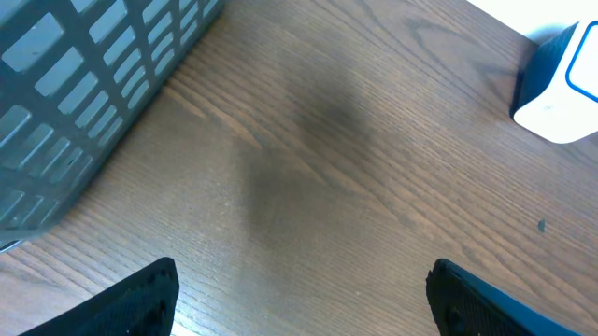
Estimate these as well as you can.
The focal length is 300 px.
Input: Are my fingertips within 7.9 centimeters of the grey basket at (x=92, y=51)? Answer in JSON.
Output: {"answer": false}
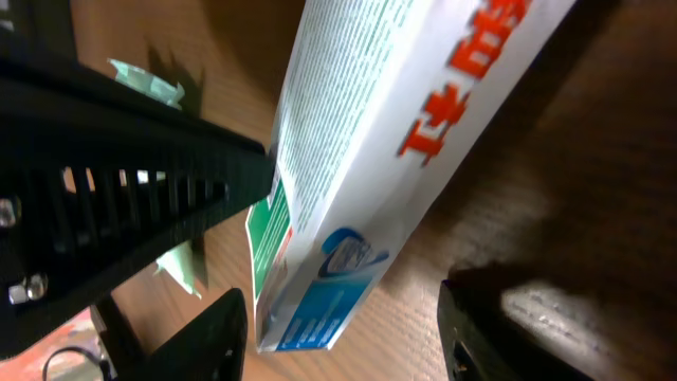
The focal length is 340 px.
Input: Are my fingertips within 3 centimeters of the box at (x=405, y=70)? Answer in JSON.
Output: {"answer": false}
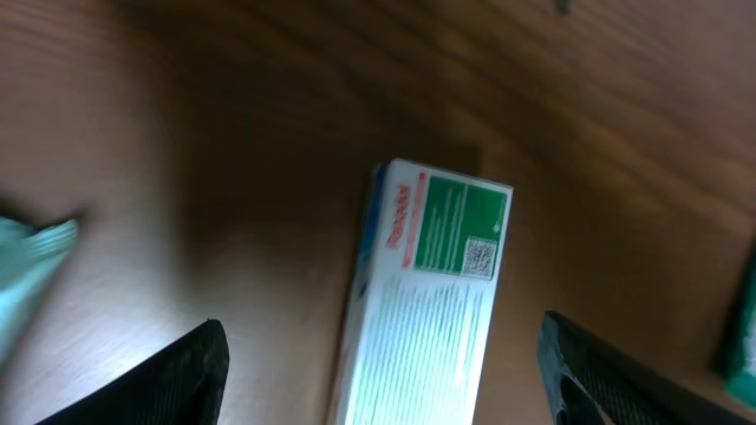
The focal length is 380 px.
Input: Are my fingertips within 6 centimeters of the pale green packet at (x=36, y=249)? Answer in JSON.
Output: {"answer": false}
